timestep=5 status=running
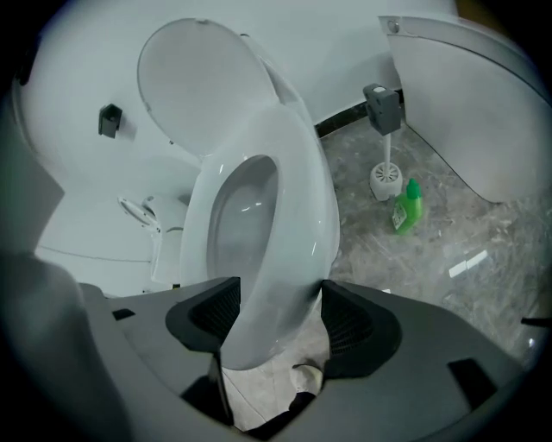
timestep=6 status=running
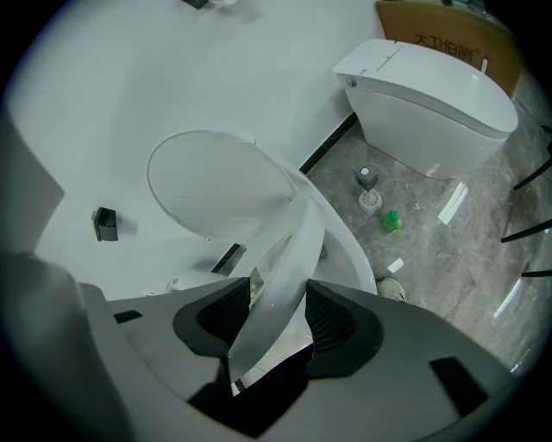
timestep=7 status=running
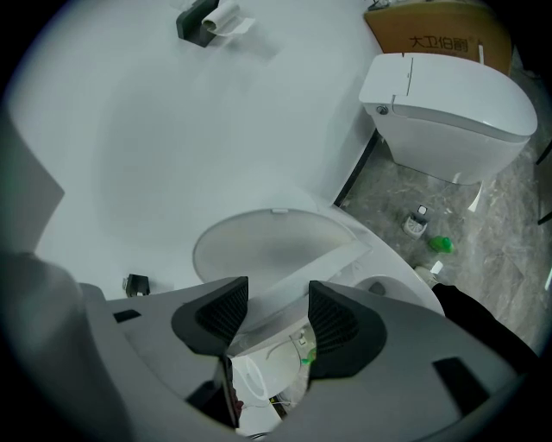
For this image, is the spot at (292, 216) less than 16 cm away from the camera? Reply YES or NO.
NO

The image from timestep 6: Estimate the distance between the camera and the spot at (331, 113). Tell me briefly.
The camera is 61.9 cm from the spot at (331, 113).

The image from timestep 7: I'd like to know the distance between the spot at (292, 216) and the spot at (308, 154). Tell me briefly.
42.0 cm or so.

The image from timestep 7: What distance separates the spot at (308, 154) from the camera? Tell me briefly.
54.2 cm or so.

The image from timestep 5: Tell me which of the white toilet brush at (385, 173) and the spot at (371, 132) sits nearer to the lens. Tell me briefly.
The white toilet brush at (385, 173), it seems.

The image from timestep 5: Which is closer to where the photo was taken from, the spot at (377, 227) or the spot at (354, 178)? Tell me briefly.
That would be the spot at (377, 227).

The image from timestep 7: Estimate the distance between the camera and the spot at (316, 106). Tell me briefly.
About 43.1 cm from the camera.

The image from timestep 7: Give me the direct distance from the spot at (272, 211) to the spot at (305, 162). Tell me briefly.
~42.9 cm

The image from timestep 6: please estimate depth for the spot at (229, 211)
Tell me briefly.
Estimated at 41.0 cm.

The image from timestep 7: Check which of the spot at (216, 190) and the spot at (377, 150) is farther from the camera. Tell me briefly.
The spot at (377, 150), I'd say.

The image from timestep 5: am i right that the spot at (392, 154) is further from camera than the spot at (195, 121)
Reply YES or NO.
YES

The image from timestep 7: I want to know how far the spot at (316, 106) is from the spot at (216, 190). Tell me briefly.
They're about 52.6 cm apart.

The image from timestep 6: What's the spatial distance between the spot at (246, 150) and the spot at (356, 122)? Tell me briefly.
Close to 91.2 cm.

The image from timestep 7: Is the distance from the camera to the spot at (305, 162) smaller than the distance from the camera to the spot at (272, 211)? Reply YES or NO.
NO

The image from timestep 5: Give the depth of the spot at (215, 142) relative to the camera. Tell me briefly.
It's about 34.2 cm away.

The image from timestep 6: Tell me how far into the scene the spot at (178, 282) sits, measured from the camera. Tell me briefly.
Looks like 76.5 cm.

